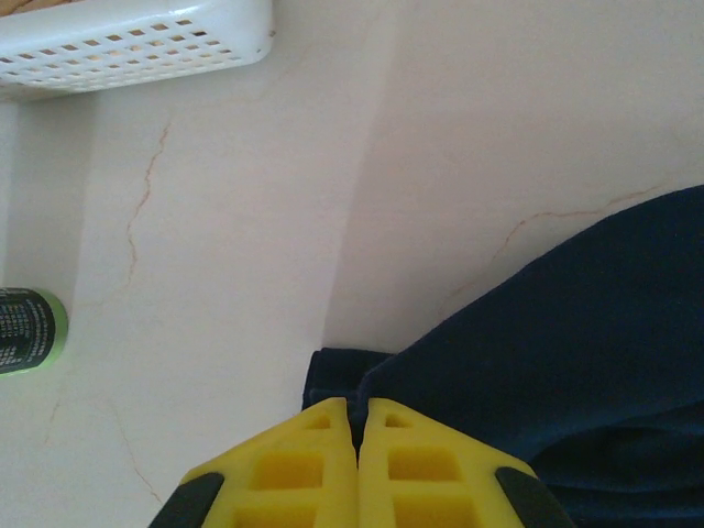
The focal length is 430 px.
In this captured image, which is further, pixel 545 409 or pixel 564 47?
pixel 564 47

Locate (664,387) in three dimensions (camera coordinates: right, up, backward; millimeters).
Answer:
(122, -48, -167)

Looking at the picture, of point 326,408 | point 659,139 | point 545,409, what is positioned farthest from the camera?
point 659,139

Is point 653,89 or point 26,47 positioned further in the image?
point 653,89

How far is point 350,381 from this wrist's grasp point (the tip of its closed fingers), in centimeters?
13.0

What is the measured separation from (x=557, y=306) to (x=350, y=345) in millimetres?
107

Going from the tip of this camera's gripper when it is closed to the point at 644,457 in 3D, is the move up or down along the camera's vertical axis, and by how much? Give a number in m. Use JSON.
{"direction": "down", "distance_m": 0.049}

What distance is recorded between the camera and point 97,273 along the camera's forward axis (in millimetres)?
258

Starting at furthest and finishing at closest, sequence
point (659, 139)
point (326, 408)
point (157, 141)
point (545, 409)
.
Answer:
point (157, 141) → point (659, 139) → point (545, 409) → point (326, 408)

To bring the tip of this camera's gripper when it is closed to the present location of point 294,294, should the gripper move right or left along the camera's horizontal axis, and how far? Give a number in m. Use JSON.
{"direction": "left", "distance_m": 0.034}

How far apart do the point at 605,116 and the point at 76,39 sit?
0.24 meters

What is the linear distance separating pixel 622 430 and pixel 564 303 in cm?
6.9

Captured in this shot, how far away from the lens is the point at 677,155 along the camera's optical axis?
21.2 cm

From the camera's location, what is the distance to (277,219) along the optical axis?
24.2cm

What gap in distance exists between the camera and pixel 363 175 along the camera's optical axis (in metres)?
0.24

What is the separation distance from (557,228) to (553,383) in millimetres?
89

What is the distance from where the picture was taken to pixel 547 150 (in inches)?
8.73

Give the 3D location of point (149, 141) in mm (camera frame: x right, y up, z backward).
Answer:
(-122, 73, -257)

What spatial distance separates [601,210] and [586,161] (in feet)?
0.09

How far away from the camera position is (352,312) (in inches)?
9.18

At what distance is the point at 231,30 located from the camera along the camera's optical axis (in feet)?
0.62

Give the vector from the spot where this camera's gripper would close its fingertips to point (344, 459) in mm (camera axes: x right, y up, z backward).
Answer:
(-3, 4, 25)

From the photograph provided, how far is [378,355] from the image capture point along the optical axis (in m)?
0.23

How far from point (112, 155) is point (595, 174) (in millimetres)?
273

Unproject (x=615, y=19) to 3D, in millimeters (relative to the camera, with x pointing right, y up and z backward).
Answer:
(135, 125, -220)

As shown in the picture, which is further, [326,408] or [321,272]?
[321,272]

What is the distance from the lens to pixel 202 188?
25.0 centimetres
